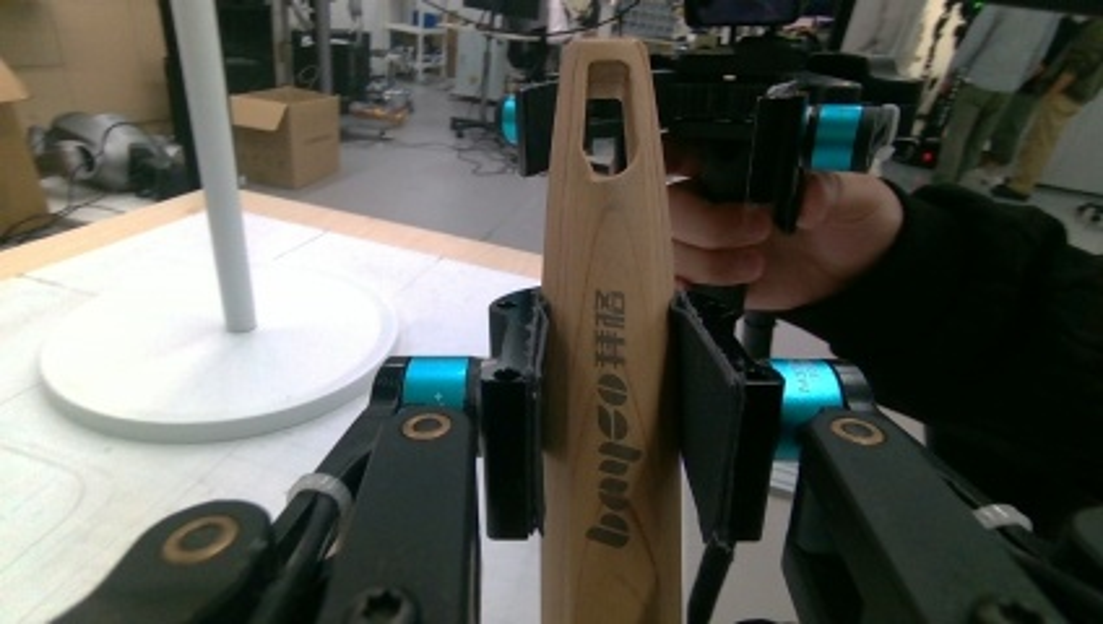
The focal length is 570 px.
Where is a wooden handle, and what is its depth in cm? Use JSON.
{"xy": [610, 557], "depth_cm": 7.8}
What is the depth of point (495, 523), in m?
0.078
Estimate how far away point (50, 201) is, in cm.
191.8
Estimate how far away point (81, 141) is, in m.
2.007
